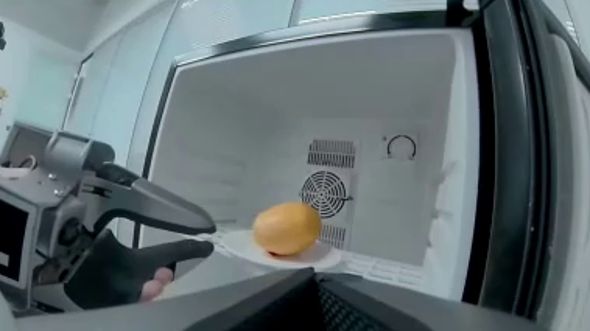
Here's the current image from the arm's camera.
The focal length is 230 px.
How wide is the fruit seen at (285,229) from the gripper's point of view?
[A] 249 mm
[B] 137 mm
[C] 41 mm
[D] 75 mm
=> D
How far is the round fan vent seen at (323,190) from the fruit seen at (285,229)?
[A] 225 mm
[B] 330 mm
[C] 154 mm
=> C
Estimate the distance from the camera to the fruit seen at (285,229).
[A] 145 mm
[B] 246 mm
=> B
